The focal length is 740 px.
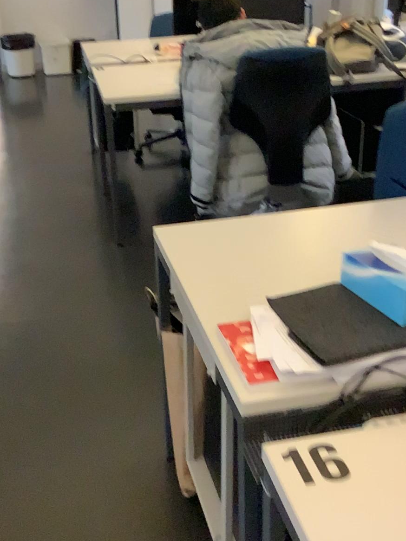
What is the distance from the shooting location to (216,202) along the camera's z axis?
3305mm

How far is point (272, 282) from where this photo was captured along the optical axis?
62.5 inches

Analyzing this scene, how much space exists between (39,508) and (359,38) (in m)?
2.77

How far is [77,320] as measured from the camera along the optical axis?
2972 millimetres

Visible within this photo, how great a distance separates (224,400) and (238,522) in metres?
0.25

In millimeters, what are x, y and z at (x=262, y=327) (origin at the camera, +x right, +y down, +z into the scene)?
(109, 105, 1368)

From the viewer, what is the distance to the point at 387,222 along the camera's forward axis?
1853 mm

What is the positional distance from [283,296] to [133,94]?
227cm

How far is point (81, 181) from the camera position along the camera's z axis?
4.46 m

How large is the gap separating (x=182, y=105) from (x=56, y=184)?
1.45 metres

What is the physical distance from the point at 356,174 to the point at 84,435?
6.58 feet

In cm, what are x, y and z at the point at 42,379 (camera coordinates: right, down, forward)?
(-56, 38, 259)

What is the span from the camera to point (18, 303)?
312cm

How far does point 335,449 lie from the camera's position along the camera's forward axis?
1.10 m

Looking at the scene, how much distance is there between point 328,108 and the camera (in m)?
3.18

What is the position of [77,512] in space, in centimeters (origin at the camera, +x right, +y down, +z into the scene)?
(-34, 65, 200)

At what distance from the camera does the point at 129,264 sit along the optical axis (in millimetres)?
3414

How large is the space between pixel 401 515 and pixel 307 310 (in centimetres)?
49
